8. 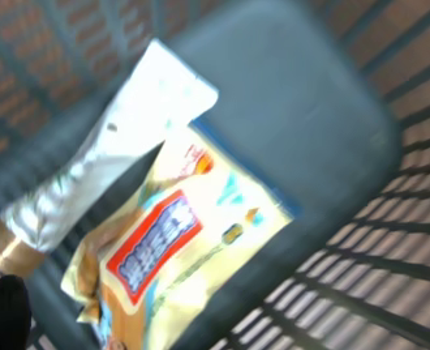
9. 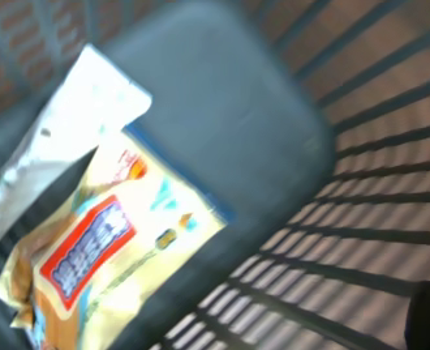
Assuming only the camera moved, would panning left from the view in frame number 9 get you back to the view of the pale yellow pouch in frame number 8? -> yes
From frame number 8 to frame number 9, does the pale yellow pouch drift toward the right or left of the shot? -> left
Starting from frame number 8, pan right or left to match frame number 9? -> right
